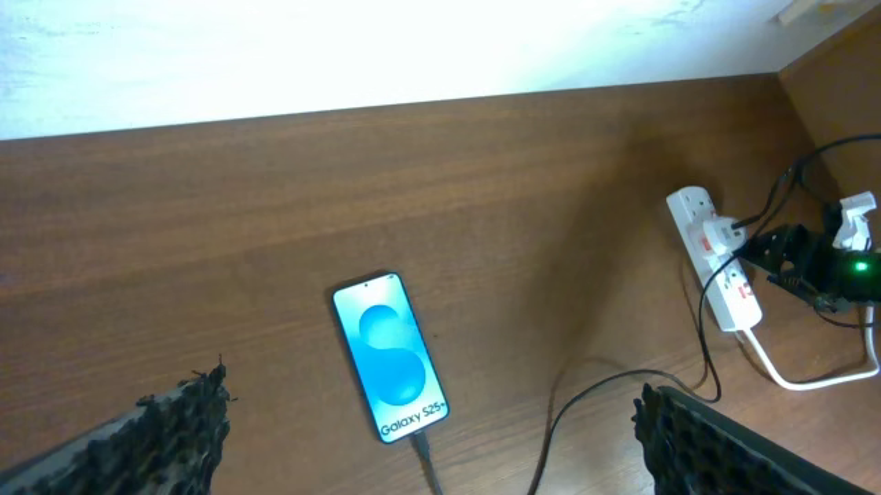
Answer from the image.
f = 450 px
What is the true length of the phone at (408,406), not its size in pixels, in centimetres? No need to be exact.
Physically, the phone at (408,406) is about 16 cm in length.
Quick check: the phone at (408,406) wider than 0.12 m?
Nope.
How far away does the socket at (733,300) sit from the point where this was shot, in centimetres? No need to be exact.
The distance between the lens and the socket at (733,300) is 60 cm.
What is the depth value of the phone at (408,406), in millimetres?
From the viewpoint of this photo, the phone at (408,406) is 440 mm away.
